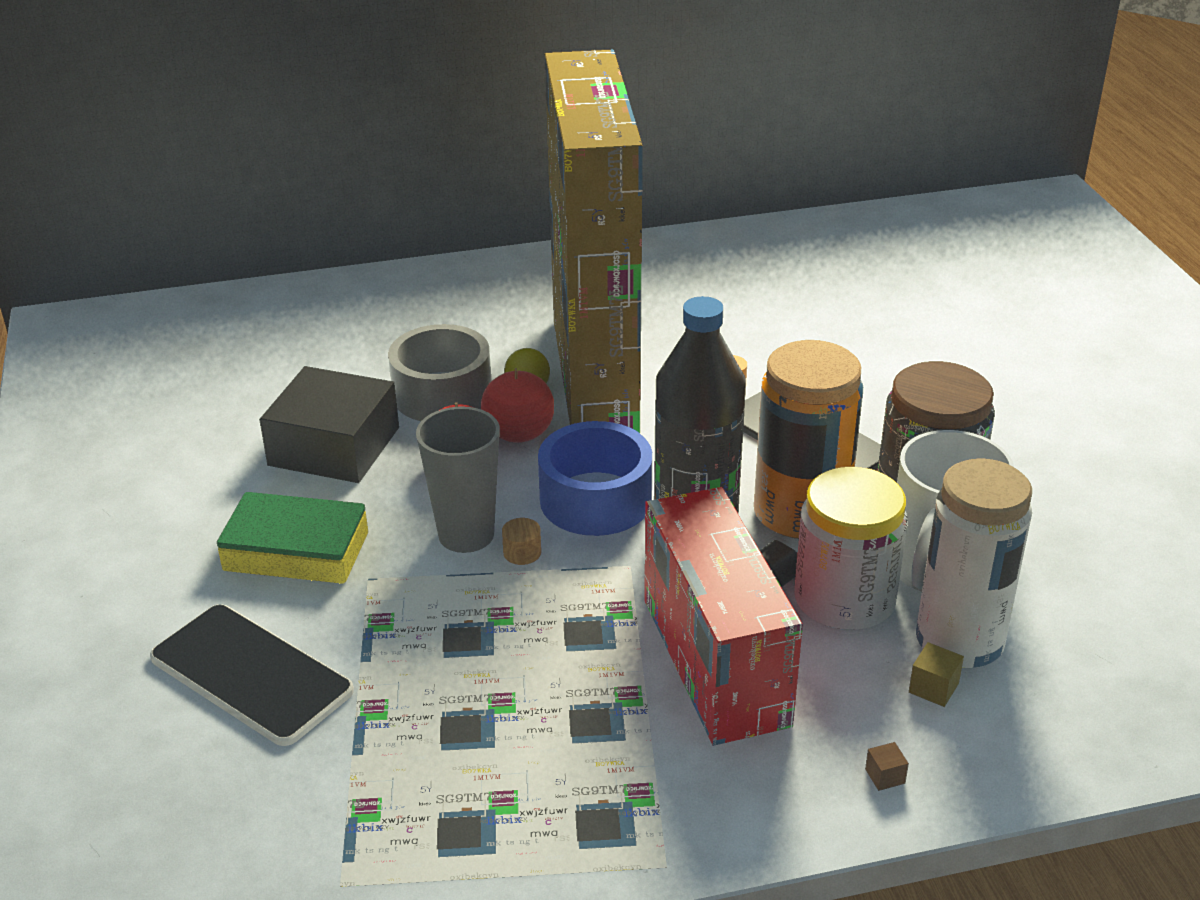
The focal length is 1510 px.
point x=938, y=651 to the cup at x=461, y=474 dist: 38.2 cm
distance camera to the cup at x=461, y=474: 117.1 cm
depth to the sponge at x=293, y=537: 119.8 cm
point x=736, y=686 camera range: 102.8 cm
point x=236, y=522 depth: 121.4 cm
